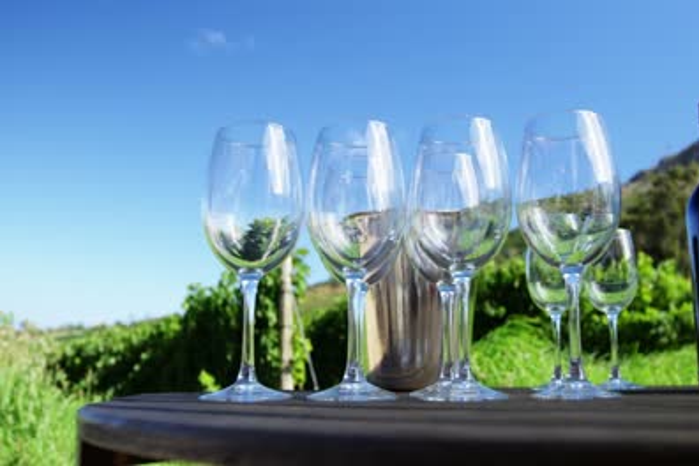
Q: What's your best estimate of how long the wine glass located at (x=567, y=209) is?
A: Roughly 263mm.
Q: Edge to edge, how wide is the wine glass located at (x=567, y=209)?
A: Roughly 92mm.
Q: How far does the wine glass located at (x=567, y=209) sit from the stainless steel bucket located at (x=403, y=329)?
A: Looks like 352mm.
